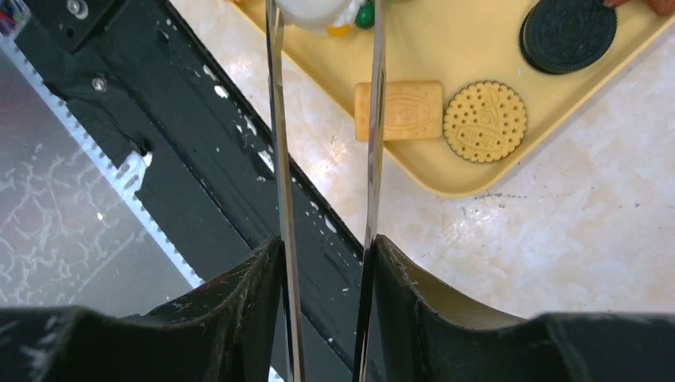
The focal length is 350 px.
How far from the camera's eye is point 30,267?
31.0 cm

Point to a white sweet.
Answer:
[314, 9]

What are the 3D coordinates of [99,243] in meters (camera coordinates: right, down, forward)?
(-0.204, 0.042, 0.290)

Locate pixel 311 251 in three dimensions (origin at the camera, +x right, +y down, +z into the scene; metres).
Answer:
(-0.020, 0.044, 0.258)

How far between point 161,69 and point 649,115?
32.5 cm

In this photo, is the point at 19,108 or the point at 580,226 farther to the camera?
the point at 19,108

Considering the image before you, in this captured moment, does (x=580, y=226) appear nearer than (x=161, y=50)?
Yes

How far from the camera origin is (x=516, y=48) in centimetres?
20.6

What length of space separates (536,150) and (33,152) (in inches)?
15.33

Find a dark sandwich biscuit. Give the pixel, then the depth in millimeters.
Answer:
(568, 35), 188 millimeters

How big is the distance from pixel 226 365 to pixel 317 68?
0.205 meters

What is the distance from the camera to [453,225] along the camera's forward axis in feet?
0.774

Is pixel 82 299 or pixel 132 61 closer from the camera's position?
pixel 132 61

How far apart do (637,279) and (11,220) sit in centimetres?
49.3

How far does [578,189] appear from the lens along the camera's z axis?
0.216 metres

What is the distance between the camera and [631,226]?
214 mm

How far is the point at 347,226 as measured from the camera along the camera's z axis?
25.1 centimetres

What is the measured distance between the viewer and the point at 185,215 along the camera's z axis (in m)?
0.270

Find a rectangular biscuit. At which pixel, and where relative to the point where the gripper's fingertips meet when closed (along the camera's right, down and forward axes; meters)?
(410,110), offset (0.049, -0.072, 0.064)

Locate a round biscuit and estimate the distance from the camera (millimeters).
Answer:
[484, 121], 210 millimeters

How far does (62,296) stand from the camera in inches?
12.13
